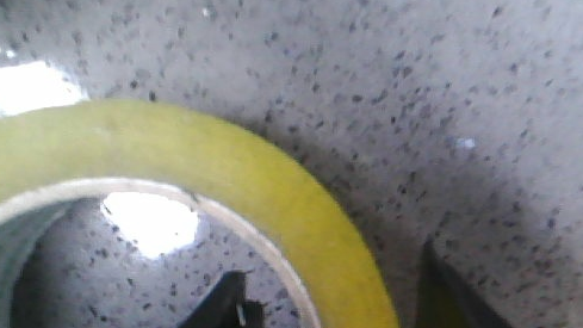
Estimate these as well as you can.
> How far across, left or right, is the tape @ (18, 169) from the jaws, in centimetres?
5.8 cm left
